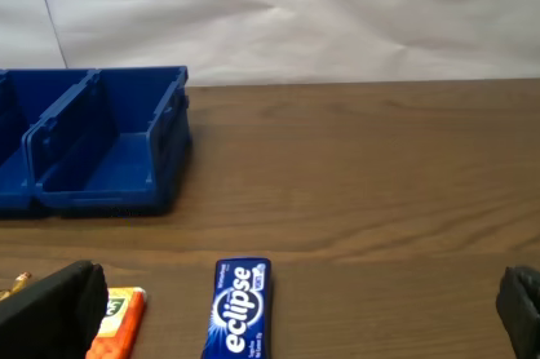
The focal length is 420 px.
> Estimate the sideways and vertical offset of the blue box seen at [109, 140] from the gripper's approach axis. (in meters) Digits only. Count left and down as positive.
0.222, 0.149
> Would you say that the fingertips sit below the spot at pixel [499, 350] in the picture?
no
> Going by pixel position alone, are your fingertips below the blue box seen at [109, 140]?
yes
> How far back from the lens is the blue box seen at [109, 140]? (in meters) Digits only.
0.461
